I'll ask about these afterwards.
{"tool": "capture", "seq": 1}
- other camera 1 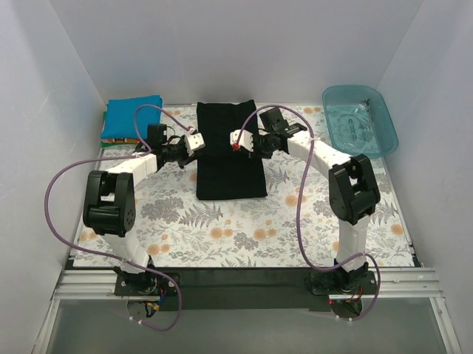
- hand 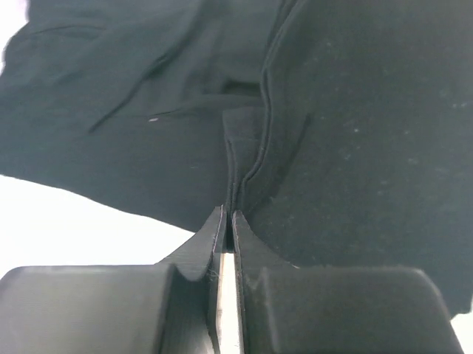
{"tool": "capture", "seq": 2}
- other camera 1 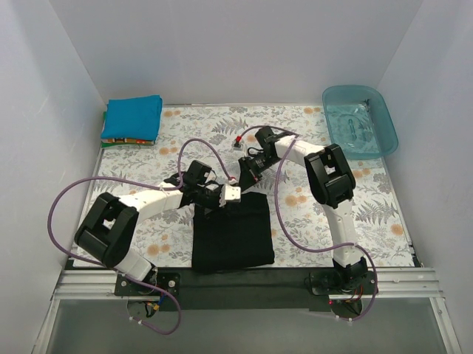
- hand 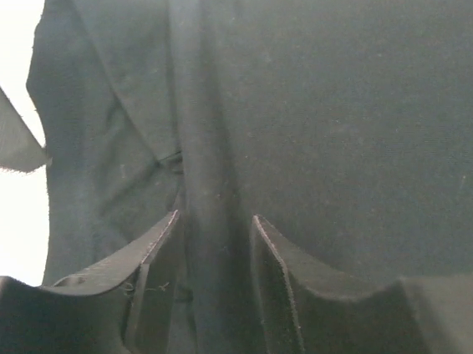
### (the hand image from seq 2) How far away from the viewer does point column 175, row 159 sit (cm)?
approximately 16.9 cm

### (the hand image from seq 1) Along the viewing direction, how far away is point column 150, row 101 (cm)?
approximately 25.7 cm

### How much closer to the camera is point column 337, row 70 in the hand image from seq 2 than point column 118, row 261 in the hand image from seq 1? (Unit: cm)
9.2 cm

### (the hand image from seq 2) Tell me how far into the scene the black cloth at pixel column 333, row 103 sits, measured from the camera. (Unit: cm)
approximately 15.9 cm

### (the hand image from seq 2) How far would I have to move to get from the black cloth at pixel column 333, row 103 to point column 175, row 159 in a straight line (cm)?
approximately 8.2 cm

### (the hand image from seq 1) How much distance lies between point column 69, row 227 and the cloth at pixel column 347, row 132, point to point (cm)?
approximately 25.9 cm

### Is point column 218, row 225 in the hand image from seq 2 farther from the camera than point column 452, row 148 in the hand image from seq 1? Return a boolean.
false

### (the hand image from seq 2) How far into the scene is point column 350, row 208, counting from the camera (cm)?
approximately 15.1 cm

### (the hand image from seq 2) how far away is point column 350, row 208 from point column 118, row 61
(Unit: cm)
approximately 14.3 cm

